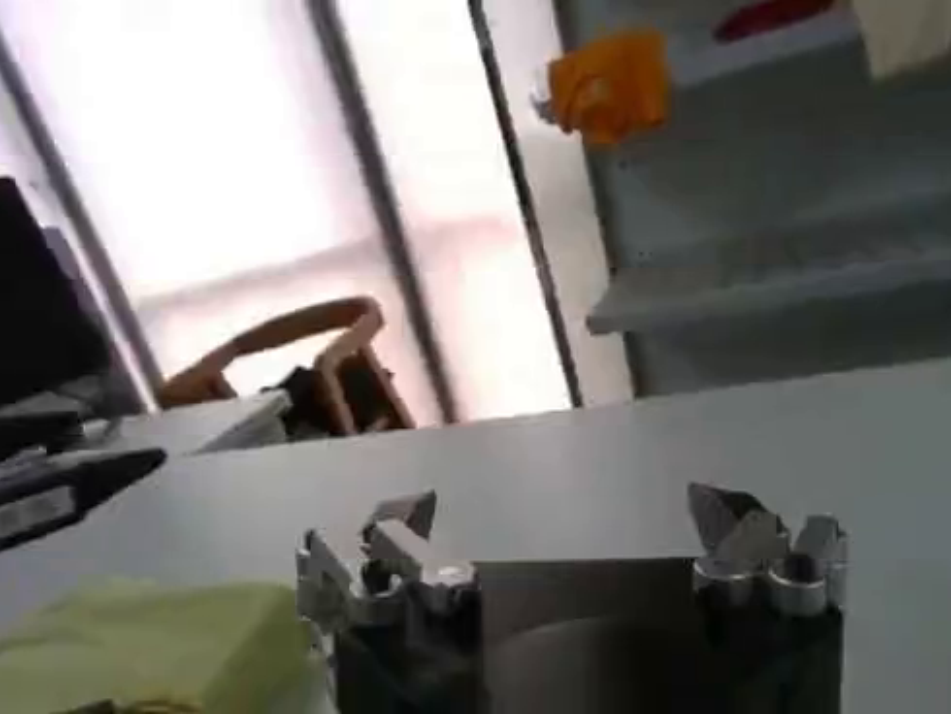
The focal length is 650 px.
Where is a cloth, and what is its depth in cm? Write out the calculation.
Position in the image: (610, 88)
Opposite edges: (552, 96), (668, 81)
Size in pixels = √((668 − 552)² + (96 − 81)²) = 117 px
Real size ≈ 18.0 cm
Distance from the camera = focal length × real size / size in pixels = 650 × 18.0 / 117 = 100.0 cm
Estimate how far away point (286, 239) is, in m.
2.034
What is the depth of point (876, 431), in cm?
42.7
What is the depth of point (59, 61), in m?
2.047
